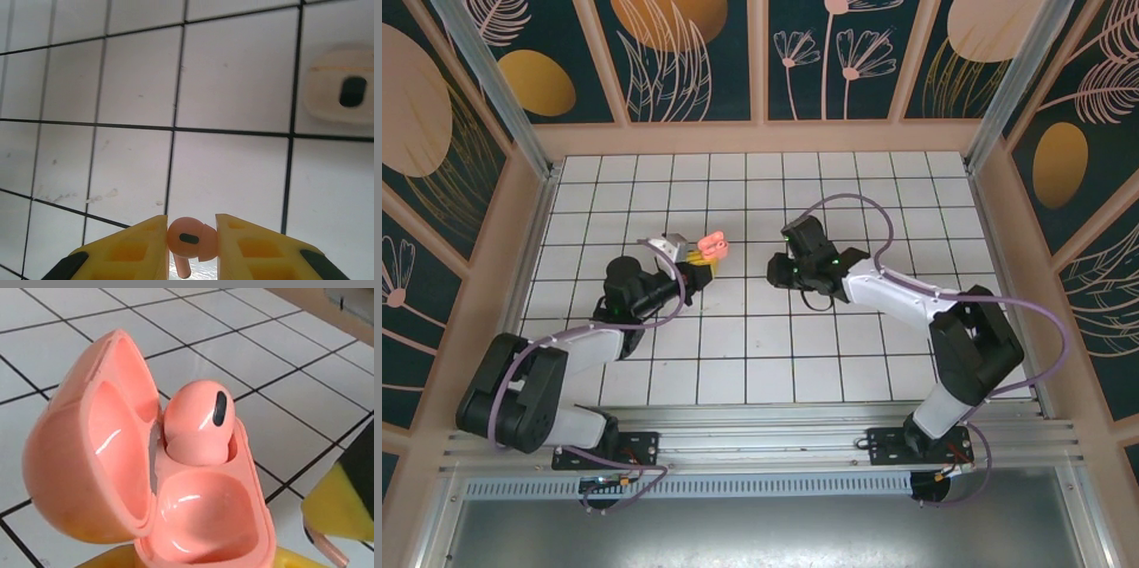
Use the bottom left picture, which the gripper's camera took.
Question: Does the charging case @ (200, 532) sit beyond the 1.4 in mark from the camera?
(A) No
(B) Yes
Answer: (B) Yes

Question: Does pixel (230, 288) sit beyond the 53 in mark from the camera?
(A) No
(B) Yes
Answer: (A) No

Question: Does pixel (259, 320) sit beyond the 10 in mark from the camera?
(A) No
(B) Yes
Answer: (B) Yes

